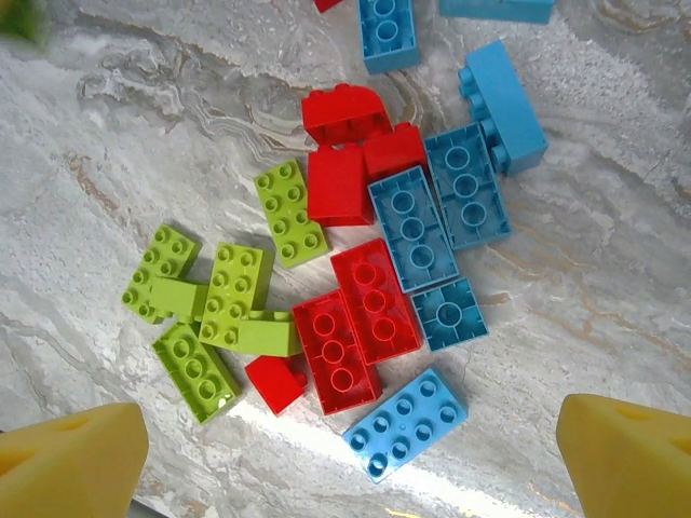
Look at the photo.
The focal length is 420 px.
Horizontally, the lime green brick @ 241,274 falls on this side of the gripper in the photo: left
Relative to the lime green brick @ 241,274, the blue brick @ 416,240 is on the right in the image.
